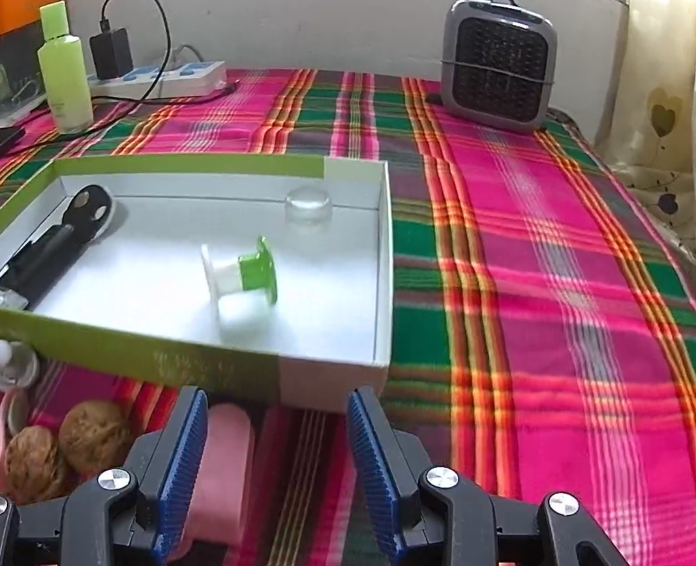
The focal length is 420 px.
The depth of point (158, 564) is 5.9 cm.
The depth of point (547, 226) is 27.6 cm.
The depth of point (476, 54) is 36.2 cm.
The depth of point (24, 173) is 30.3 cm.
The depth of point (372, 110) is 41.3 cm.
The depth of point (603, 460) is 15.1 cm.
